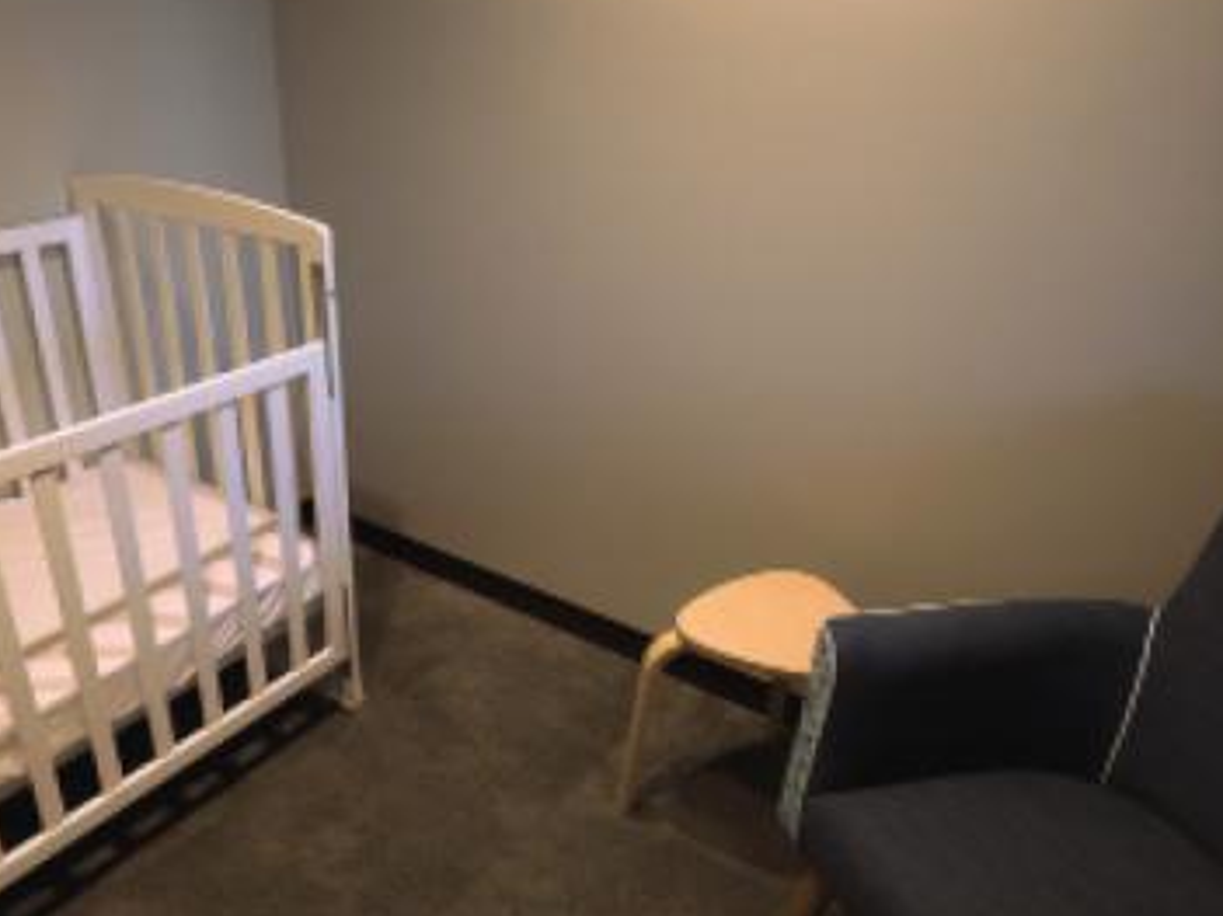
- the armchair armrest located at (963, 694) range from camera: 63in
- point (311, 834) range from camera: 81in
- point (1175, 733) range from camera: 62in
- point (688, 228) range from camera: 82in
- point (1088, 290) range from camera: 68in
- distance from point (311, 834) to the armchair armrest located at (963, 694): 41in
